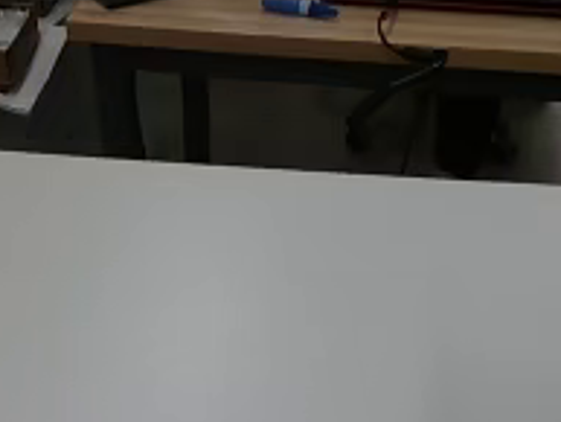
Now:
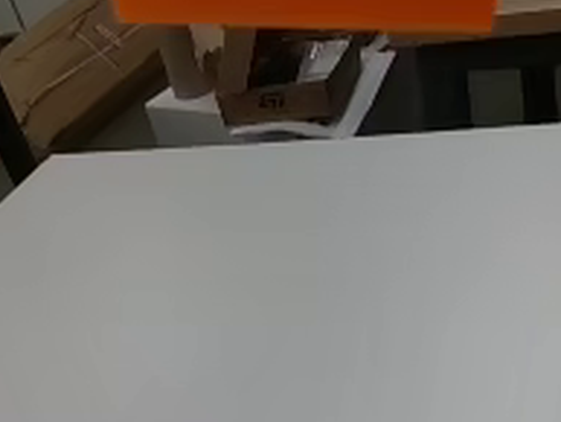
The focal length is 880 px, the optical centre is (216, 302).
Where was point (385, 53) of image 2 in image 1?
[60, 28]
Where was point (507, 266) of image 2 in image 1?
[156, 283]
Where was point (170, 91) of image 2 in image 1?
out of view
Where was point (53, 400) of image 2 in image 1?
out of view
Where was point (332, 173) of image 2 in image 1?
[23, 187]
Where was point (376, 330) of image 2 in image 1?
[60, 331]
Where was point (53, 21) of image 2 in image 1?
out of view
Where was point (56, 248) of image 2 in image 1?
out of view
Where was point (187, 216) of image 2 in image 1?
out of view
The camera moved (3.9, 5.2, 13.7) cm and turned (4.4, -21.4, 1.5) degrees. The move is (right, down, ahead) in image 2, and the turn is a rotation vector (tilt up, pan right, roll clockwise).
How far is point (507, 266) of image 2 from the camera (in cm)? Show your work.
Match in image 1: (156, 283)
Lens distortion: small
With the camera's turn undone = (156, 283) rotated by (-4.4, 21.4, -1.5) degrees = (494, 349)
Parallax in y = 349 − 266 = 83 px
Pixels from centre = 349 − 302 = 47 px
Depth = (focal length × move down − pixels from centre × move ahead) ÷ parallax = (880 × 5.2 − 47 × 13.7) ÷ 83 = (4576 − 643.9) ÷ 83 = 3932.1 ÷ 83 = 47.4 cm
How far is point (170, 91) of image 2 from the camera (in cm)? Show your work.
Match in image 1: out of view, so can't triangulate
Depth by eye ≈ 174.8 cm
